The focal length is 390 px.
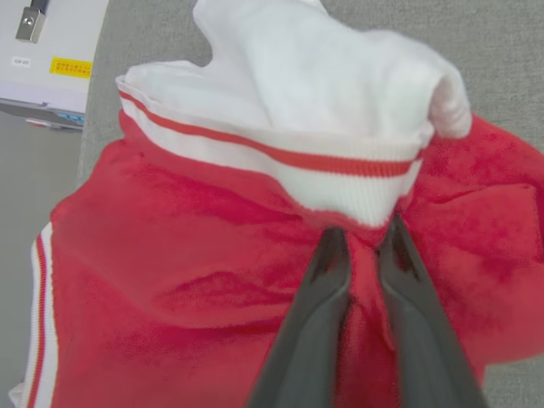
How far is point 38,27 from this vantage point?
530 mm

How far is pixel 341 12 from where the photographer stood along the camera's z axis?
0.205m

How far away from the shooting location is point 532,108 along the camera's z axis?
0.164 meters

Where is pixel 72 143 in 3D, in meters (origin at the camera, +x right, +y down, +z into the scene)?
(-0.345, -0.107, 0.748)

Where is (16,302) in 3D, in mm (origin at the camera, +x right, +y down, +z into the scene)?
(-433, 171, 745)

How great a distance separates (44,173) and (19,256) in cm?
15.1

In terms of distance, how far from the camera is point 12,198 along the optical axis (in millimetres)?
772

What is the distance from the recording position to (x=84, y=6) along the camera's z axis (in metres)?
0.524

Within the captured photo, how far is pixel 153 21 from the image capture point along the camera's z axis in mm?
257

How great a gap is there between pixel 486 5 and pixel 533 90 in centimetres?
5.3

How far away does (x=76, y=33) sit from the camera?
0.523m

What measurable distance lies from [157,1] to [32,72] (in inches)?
13.76

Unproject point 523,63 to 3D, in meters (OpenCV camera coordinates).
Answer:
(0.123, -0.070, 0.168)

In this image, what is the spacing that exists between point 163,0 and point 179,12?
0.019 meters

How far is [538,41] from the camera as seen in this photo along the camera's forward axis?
0.548 ft

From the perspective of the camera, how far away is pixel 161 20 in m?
0.255
